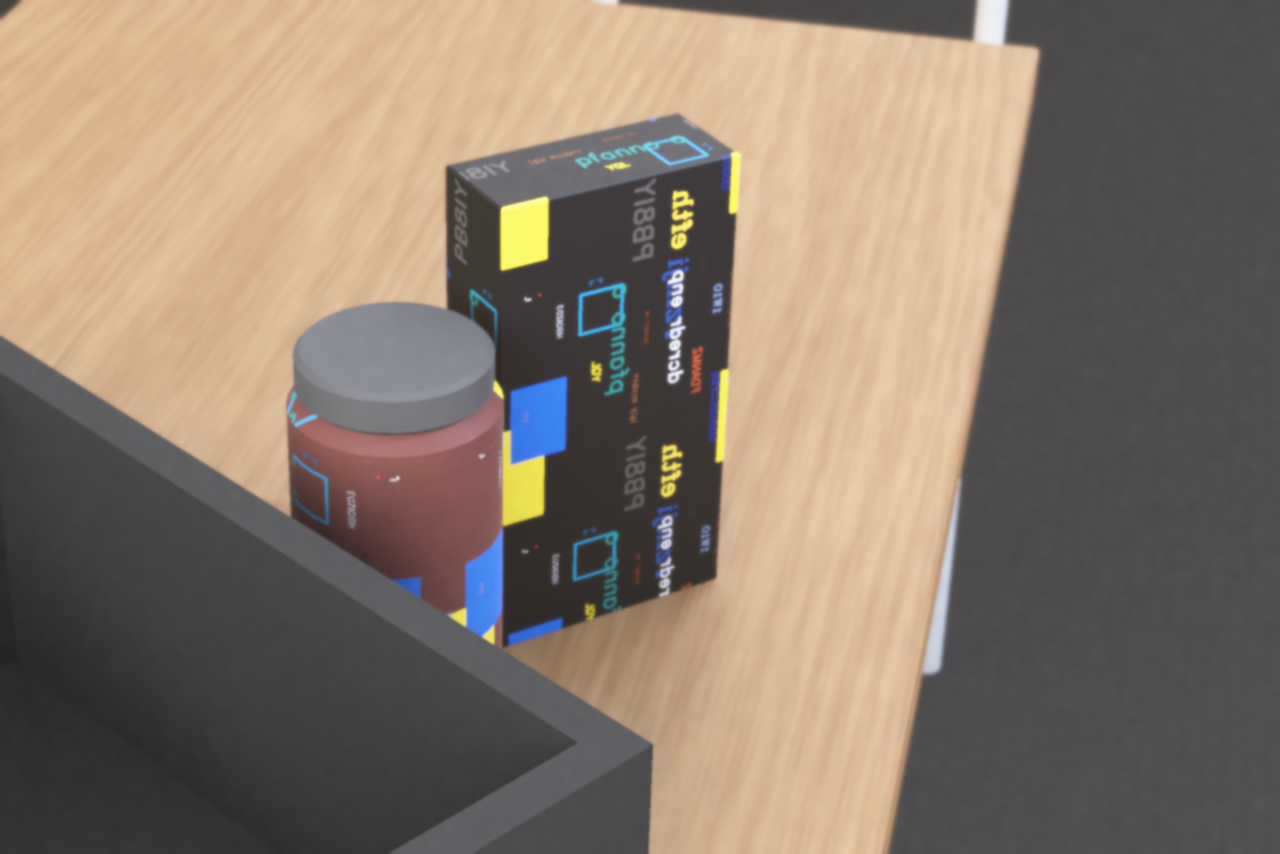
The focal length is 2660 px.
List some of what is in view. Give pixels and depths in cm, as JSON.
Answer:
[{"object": "jar", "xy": [404, 451], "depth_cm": 81.9}]

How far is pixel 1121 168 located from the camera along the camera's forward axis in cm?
347.4

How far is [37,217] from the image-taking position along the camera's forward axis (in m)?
1.209

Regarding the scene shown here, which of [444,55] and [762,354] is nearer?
[762,354]

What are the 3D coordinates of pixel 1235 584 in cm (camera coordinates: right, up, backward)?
(59.2, -15.6, -263.9)

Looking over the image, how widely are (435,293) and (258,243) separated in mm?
93

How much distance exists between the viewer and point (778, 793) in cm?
86.7

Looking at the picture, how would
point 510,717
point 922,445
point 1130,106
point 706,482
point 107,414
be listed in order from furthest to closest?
point 1130,106, point 922,445, point 706,482, point 107,414, point 510,717

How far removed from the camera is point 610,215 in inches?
34.16

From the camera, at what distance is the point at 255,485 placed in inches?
40.11

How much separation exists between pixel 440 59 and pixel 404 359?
577 millimetres

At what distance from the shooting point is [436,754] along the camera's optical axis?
742 millimetres

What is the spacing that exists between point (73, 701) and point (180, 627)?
0.091 metres

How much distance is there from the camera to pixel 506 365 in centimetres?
87.3

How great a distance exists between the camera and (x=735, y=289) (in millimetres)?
1170

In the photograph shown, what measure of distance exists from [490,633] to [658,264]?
135mm

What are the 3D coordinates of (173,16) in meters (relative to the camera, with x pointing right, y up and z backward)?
(-0.249, 0.219, -1.420)
